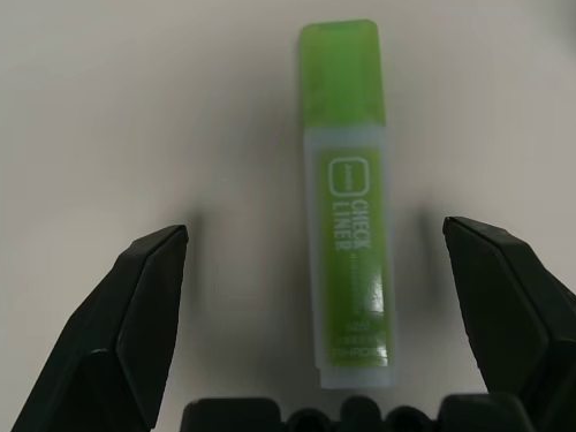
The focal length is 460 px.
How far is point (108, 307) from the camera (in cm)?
8.2
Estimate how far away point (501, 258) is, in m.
0.093
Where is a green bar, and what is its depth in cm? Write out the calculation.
Pixel: (339, 52)
Opposite edges: (301, 78), (380, 71)
Span in the image = √((380 - 301)² + (78 - 71)²) = 79 px
True span ≈ 2.5 cm
Distance from the camera = focal length × true span / span in the image = 460 × 2.5 / 79 = 14.6 cm
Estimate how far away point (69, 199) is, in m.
0.157
